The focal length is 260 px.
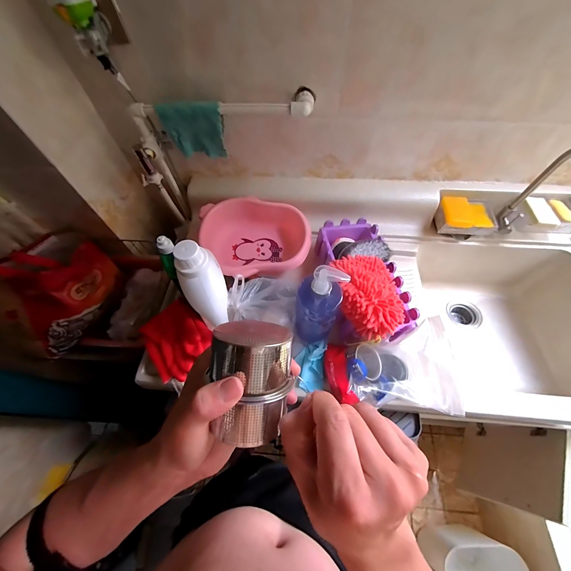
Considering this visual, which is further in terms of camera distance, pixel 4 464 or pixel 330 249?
pixel 4 464

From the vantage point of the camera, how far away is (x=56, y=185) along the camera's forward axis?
0.625 meters

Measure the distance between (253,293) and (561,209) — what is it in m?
0.859

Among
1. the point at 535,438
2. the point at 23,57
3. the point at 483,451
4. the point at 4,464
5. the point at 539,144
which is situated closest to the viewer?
the point at 23,57

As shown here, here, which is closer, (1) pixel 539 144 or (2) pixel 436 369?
(2) pixel 436 369

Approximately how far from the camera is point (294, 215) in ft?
2.472

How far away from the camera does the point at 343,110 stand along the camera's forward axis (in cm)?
62.5

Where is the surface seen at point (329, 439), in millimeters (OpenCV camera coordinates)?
(28, 98, 166)

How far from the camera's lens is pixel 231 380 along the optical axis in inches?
7.23

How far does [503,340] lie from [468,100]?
2.361 ft

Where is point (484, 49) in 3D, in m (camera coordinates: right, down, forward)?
(0.386, -0.457, 0.507)

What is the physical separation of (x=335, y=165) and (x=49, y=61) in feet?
2.180

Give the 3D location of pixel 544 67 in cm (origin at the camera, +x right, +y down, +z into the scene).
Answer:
(53.6, -45.1, 54.2)

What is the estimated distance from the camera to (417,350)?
1.737ft

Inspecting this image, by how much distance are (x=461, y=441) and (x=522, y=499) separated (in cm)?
47.8

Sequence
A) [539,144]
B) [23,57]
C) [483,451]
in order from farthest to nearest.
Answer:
1. [483,451]
2. [539,144]
3. [23,57]

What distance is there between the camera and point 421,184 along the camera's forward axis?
76.5 centimetres

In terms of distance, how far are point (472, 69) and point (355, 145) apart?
0.867ft

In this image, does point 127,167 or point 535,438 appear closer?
point 127,167

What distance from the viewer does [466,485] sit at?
1065 millimetres

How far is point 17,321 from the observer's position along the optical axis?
23.50 inches

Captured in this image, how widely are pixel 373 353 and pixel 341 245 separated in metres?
0.277

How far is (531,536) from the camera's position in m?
0.918
